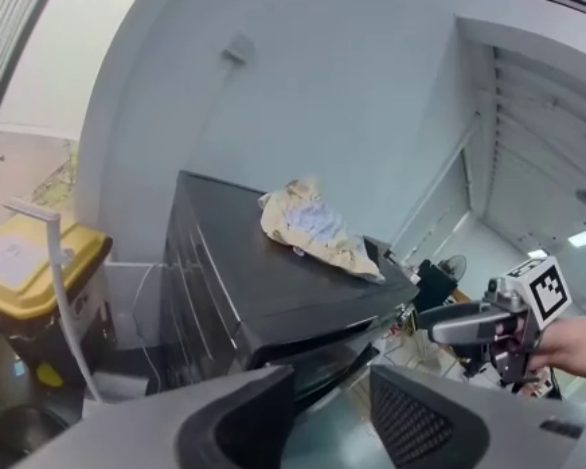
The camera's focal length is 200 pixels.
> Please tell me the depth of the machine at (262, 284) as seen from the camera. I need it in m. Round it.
0.25 m or so.
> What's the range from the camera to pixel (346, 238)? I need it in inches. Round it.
It's 17 in away.
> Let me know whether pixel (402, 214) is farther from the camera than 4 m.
No
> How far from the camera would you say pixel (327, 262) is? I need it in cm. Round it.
It's about 37 cm away.
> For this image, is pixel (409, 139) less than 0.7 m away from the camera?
No
